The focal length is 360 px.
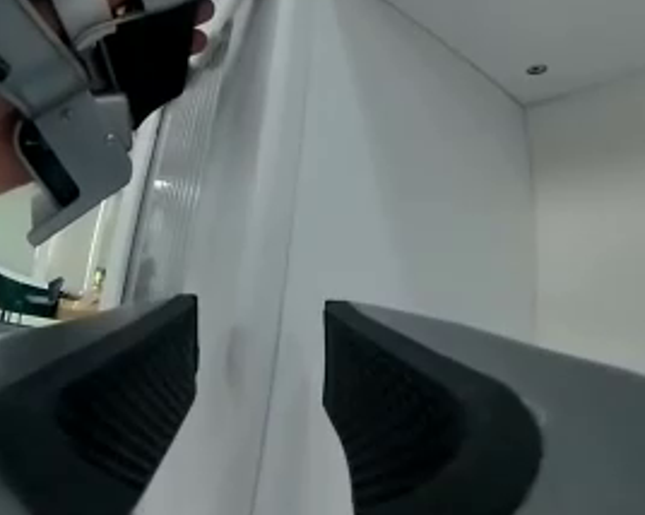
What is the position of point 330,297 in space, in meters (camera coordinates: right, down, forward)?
(0.003, 0.015, 0.142)

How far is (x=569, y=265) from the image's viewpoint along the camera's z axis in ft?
0.871

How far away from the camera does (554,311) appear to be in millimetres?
274

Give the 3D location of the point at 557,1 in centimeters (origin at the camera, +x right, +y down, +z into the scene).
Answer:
(13.7, -12.6, 15.2)

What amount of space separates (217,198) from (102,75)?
0.088 meters

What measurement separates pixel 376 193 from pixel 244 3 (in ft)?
0.399

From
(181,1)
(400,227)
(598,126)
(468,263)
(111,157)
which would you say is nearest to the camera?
(181,1)

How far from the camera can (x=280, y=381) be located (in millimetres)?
130

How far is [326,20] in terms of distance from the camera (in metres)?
0.136

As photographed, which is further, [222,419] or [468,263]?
[468,263]

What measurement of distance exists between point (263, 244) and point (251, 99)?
0.061 metres

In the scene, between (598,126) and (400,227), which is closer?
(400,227)

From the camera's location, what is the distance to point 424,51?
0.595 feet

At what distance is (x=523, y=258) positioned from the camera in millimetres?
259

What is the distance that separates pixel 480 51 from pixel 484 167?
7.6 cm

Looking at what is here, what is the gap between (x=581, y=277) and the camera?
0.849 feet

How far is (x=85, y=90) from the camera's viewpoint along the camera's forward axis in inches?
4.40

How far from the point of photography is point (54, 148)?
0.384 ft

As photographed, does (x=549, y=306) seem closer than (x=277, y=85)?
No

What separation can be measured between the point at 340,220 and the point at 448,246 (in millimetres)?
77

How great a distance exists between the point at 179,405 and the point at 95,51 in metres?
0.153

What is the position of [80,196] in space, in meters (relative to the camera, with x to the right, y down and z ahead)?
(-0.103, -0.020, 0.135)

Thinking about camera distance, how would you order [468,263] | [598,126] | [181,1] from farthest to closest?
[598,126]
[468,263]
[181,1]
